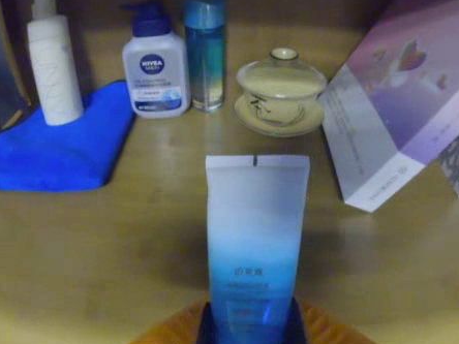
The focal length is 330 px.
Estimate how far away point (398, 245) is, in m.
0.22
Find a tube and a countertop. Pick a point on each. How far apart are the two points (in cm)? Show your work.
Tube: pixel (255, 251), depth ≈ 11.2 cm
Countertop: pixel (49, 280), depth ≈ 18.3 cm
Difference across the image ≈ 15.0 cm
Depth difference = 18.3 − 11.2 = 7.1 cm
Total distance = √(difference across the image² + depth difference²) = √(15.0² + 7.1²) = 16.6 cm
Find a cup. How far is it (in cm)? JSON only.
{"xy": [279, 92], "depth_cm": 27.2}
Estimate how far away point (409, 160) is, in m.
0.21
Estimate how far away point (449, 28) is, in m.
0.18
